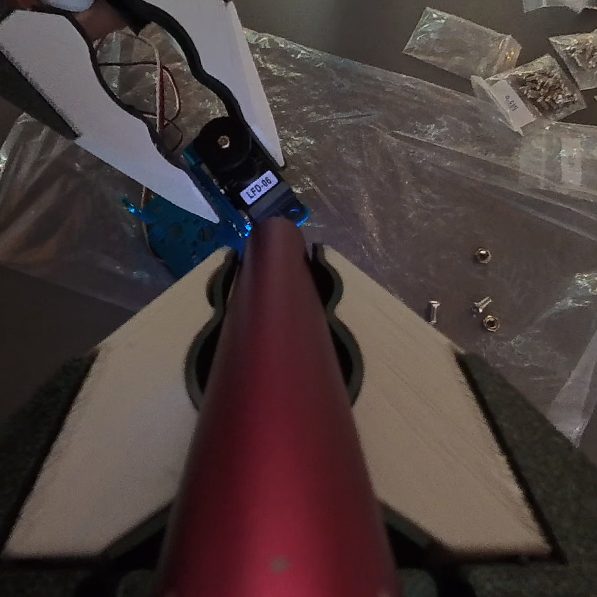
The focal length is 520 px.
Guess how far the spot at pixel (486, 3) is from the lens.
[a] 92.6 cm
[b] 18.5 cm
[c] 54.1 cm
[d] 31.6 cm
d
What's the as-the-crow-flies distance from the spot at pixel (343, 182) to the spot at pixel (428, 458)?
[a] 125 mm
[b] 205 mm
b
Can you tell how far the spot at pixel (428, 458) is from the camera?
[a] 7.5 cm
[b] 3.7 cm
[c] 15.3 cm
a
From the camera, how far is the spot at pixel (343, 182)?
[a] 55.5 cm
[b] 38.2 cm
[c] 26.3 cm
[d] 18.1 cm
c
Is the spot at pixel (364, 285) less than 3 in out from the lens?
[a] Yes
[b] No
b
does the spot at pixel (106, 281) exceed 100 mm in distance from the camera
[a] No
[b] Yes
b
